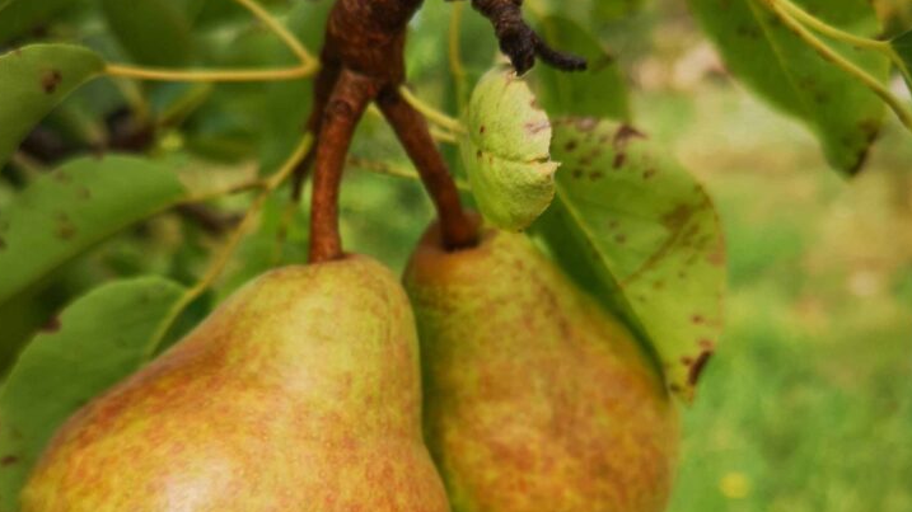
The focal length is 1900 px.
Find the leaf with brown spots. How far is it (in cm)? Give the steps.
Pixel: (640, 240)
Opposite edges: (574, 118), (704, 365)
Size in pixels = √((704 - 574)² + (365 - 118)²) = 279 px
True size ≈ 5.4 cm
Depth = focal length · true size / size in pixels = 1900 · 5.4 / 279 = 36.8 cm
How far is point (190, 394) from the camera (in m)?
0.337
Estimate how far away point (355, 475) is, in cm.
32.9
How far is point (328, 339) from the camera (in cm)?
35.1
